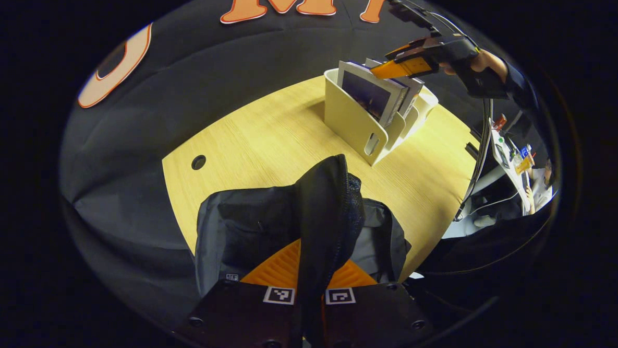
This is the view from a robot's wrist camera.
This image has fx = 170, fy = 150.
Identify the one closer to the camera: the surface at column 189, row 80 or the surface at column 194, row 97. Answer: the surface at column 189, row 80
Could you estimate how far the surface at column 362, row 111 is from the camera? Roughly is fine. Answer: approximately 325 millimeters
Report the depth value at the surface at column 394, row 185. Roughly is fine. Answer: approximately 409 millimeters
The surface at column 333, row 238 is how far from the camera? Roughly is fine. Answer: approximately 96 millimeters
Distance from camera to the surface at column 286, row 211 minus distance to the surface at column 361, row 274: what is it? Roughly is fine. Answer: approximately 238 millimeters
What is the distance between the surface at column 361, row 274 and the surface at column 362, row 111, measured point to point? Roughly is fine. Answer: approximately 341 millimeters
